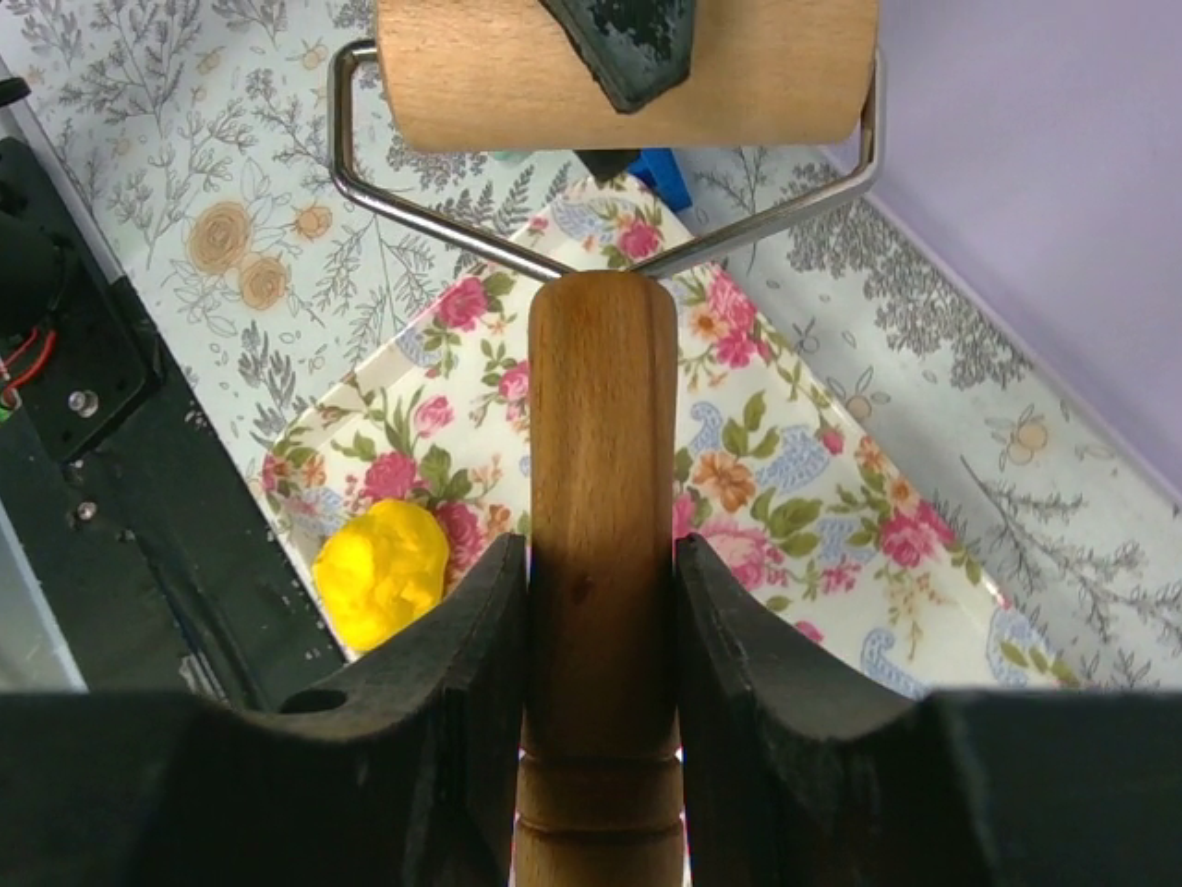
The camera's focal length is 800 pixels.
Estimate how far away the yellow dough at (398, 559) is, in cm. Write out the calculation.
True size ≈ 5.0 cm
Edges: (327, 608), (440, 531)
Size in pixels = √((440 − 327)² + (608 − 531)²) = 137 px
Depth = focal length × true size ÷ size in pixels = 800 × 5.0 ÷ 137 = 29.2 cm
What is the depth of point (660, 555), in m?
0.135
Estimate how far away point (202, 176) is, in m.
0.419
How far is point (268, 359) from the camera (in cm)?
38.5
